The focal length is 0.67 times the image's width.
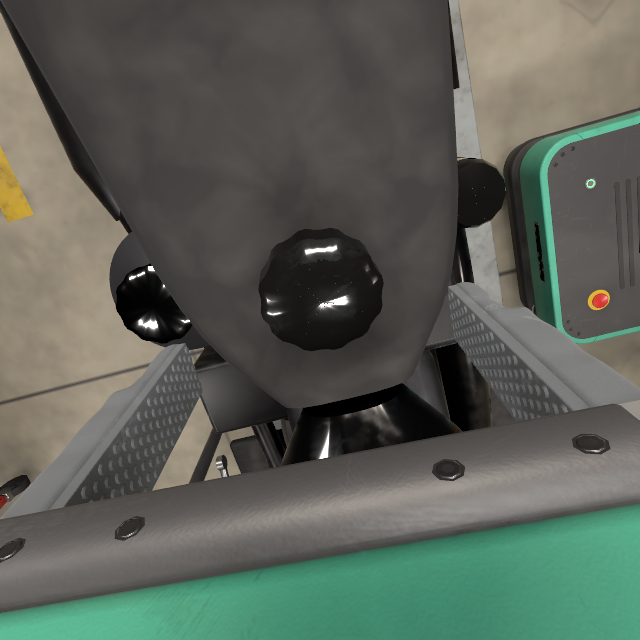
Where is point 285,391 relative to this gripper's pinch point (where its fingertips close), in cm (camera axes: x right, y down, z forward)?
(-2.4, 4.2, 12.6)

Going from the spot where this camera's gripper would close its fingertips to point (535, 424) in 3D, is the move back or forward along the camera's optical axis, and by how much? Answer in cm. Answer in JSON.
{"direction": "back", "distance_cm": 11.5}

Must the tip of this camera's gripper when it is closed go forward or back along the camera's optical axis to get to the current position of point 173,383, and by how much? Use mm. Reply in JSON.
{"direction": "back", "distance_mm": 20}

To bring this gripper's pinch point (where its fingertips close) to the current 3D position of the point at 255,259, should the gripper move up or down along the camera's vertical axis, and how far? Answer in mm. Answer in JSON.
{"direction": "up", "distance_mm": 47}

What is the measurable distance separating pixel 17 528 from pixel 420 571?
0.226 feet

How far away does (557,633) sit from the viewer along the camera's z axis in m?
0.041

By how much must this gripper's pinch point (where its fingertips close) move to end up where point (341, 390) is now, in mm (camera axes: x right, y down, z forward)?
(15, 40, 121)

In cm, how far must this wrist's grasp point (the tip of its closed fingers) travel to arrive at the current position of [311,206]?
10.8

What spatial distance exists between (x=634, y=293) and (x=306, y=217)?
1.003 m

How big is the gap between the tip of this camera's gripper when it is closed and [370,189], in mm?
117

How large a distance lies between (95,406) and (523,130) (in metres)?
1.462

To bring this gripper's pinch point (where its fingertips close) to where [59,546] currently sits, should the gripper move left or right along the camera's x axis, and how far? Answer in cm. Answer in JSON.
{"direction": "left", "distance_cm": 4.1}

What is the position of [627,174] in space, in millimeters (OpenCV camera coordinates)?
(625, -296, 892)

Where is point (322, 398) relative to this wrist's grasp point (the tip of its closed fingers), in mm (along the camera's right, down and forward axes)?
(2, 47, 124)

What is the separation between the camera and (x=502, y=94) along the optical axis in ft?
3.519

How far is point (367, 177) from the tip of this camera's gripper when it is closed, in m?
0.119

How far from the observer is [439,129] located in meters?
0.253

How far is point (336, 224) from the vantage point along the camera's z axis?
26.7 cm

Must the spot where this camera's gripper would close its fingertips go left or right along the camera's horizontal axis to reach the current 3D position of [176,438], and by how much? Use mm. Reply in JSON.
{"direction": "left", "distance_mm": 52}

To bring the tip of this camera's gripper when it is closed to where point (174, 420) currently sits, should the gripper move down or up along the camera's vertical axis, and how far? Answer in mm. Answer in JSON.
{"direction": "down", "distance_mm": 28}
